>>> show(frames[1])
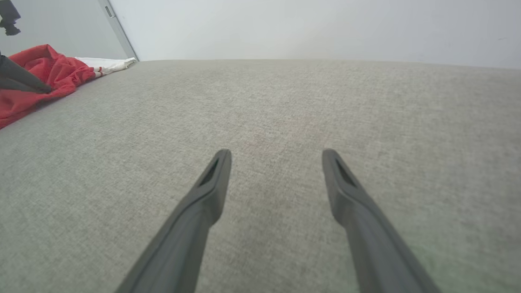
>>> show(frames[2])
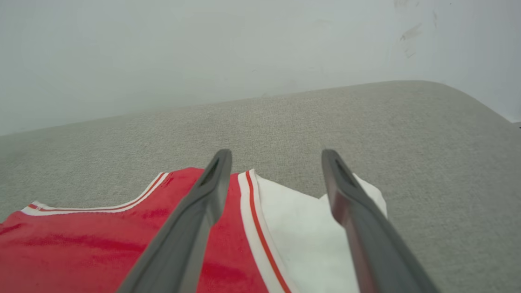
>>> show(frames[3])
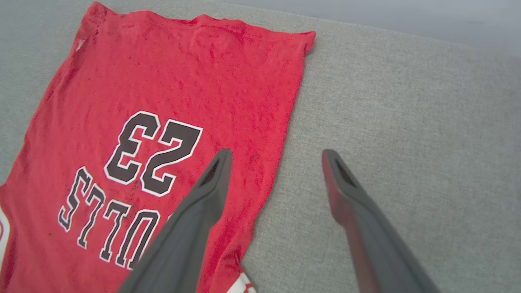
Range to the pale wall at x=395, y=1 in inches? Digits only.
14.4
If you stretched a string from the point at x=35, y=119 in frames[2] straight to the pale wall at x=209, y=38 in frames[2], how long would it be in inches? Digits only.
21.6
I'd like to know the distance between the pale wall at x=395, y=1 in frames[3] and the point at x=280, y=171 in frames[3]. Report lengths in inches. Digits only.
14.7
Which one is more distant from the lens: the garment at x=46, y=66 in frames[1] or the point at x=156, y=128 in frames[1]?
garment at x=46, y=66 in frames[1]
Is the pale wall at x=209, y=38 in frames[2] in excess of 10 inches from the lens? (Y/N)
Y
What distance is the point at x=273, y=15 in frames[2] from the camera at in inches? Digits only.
18.4
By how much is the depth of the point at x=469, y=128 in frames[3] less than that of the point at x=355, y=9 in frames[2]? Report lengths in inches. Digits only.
9.6
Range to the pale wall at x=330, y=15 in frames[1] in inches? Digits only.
16.8
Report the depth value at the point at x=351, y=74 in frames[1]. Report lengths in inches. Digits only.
8.9
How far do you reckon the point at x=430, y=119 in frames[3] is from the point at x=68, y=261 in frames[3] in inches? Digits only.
16.2
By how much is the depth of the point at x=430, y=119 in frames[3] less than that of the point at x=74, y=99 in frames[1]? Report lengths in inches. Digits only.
4.1
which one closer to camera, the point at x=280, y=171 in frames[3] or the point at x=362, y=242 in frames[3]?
point at x=362, y=242 in frames[3]
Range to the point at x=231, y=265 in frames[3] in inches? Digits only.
8.2
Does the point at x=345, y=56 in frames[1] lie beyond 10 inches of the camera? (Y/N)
Y
